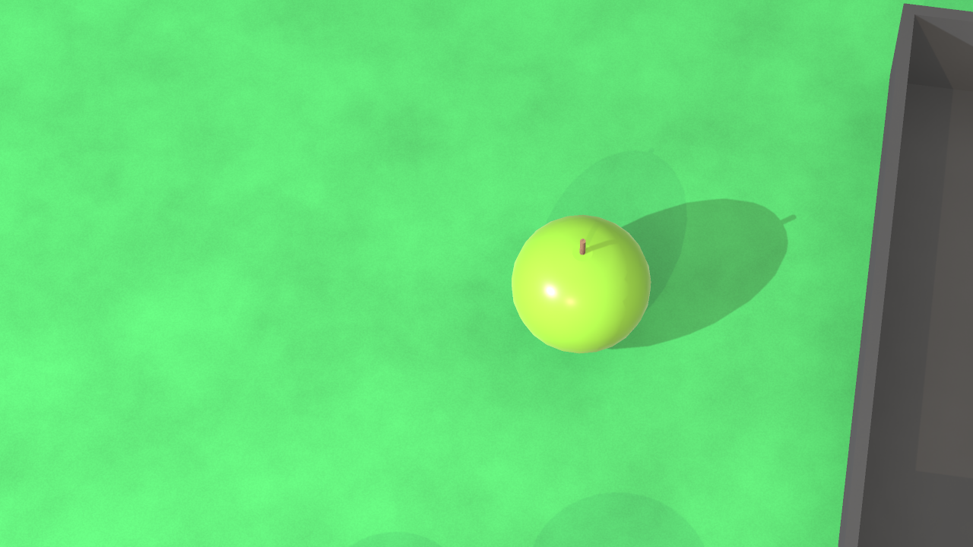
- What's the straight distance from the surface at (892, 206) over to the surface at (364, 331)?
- 0.8 feet
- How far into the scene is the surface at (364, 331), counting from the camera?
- 4.8 feet
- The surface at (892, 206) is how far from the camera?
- 4.7 feet
